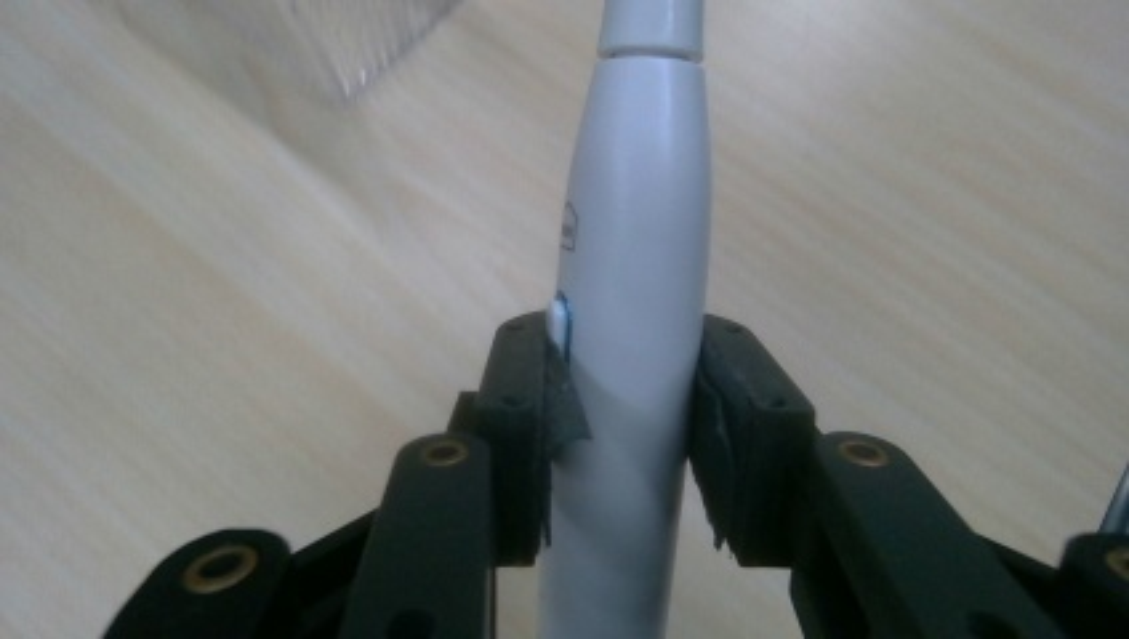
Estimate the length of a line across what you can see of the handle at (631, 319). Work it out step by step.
True size ≈ 2.3 cm
Opposite edges: (552, 313), (700, 326)
Size in pixels = √((700 − 552)² + (326 − 313)²) = 149 px
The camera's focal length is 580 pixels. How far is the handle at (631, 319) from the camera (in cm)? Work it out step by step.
Depth = focal length × true size / size in pixels = 580 × 2.3 / 149 = 9.0 cm
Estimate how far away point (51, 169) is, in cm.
21.9
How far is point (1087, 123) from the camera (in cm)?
25.3
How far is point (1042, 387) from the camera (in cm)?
21.7
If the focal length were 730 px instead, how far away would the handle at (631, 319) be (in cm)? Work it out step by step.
Depth = focal length × true size / size in pixels = 730 × 2.3 / 149 = 11.3 cm
